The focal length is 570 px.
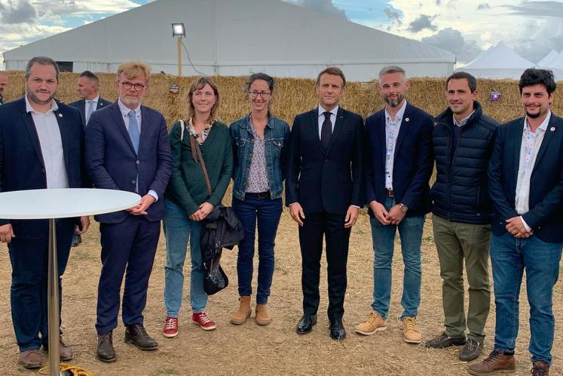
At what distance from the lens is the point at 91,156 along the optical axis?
148 inches

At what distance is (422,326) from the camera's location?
4.61m

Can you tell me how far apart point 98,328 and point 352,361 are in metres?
1.77

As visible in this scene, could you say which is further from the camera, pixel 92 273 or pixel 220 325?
pixel 92 273

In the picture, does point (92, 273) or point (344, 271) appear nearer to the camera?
point (344, 271)

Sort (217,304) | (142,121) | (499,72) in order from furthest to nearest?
(499,72), (217,304), (142,121)

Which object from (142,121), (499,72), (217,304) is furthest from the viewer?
(499,72)

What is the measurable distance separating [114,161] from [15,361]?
1502 millimetres

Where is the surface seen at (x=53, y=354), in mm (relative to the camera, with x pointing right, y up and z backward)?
(-1288, -937, -3201)

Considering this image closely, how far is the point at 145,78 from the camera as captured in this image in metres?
3.90

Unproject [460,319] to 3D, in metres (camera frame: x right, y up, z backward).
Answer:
(1.32, -0.97, -4.19)

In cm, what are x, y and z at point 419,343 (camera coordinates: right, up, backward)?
(103, -117, -425)

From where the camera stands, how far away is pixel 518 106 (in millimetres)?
8898

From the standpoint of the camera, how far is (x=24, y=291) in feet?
12.2

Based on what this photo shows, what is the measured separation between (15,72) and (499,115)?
32.3 feet

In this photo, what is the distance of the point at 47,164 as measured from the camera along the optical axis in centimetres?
363

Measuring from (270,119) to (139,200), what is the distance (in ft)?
5.07

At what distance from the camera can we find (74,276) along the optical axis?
5.79 m

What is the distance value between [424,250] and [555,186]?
12.4 ft

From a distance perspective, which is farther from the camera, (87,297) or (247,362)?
(87,297)

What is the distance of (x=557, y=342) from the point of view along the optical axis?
4312mm

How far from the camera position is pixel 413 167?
4129 millimetres

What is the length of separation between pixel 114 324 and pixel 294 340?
1.32 metres
